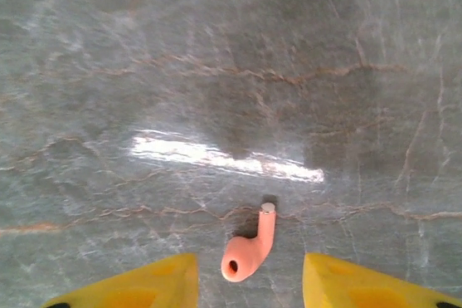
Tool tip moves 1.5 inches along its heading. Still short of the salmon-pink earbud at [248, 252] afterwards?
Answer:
no
